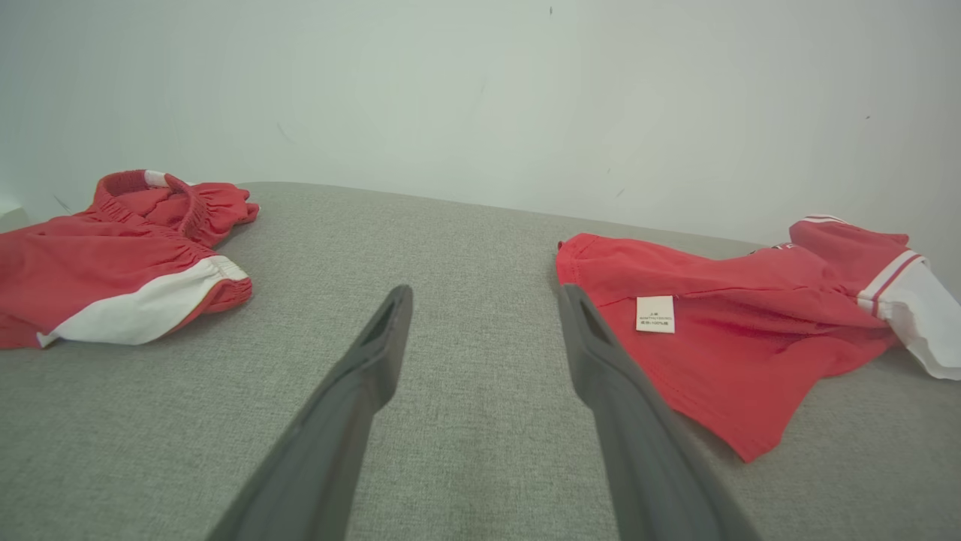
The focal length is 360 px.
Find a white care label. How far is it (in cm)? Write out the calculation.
Pixel: (655, 306)
Edge pixels: (637, 314), (673, 314)
Apparent size = 673 - 637 = 36 px
True size ≈ 2.5 cm
Distance from the camera = focal length · true size / apparent size = 360 · 2.5 / 36 = 25.0 cm
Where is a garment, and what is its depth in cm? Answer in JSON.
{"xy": [115, 273], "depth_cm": 20.2}
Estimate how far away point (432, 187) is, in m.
0.632
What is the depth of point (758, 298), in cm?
25.7
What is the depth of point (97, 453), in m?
0.161
